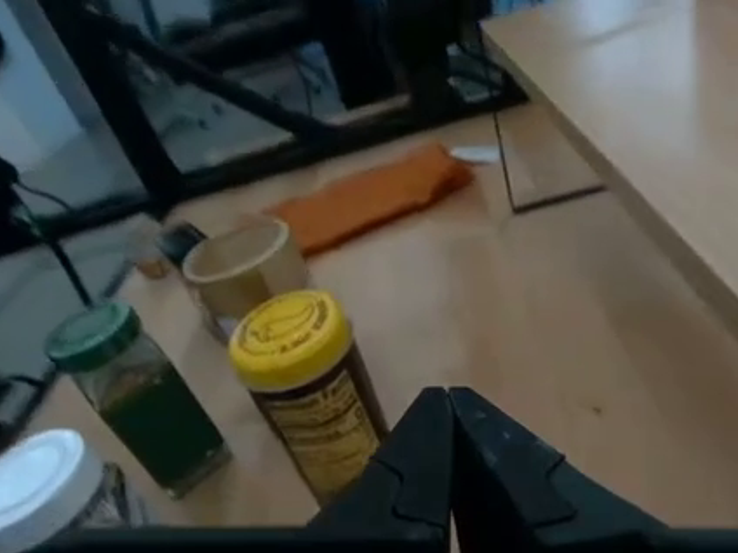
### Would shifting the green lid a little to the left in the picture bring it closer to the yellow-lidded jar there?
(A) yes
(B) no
(B)

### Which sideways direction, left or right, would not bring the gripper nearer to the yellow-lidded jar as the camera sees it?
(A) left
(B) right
(B)

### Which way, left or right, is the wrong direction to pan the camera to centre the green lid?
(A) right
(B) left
(A)

